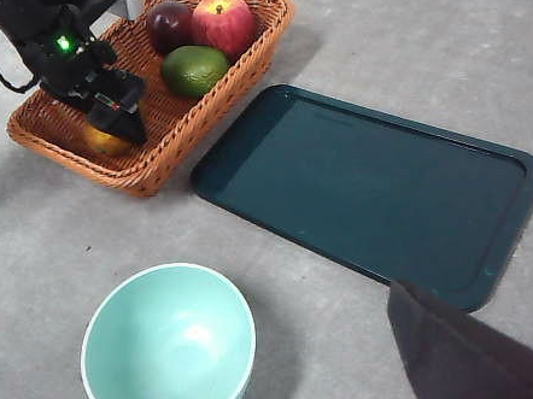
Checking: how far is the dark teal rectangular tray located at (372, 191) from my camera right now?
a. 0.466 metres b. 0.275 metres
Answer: a
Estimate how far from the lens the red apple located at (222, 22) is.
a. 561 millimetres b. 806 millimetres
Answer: a
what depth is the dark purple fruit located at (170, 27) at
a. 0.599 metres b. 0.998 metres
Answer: a
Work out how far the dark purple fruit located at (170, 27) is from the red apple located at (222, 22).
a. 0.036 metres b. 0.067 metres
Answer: b
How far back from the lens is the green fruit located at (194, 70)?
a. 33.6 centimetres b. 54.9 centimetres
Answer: b
